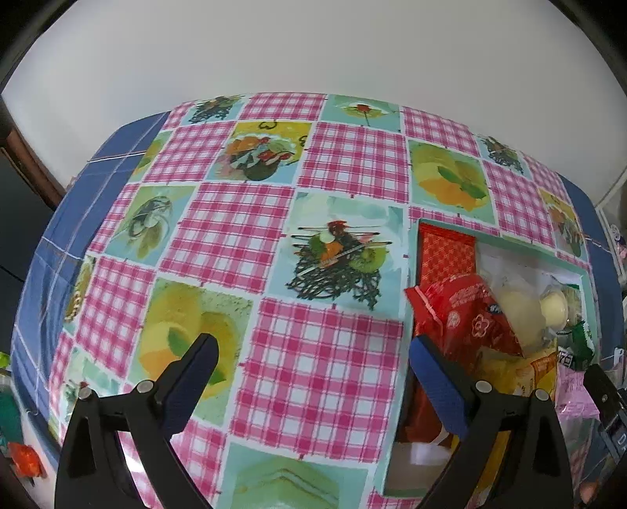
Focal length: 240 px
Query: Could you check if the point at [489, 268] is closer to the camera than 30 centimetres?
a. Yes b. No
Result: a
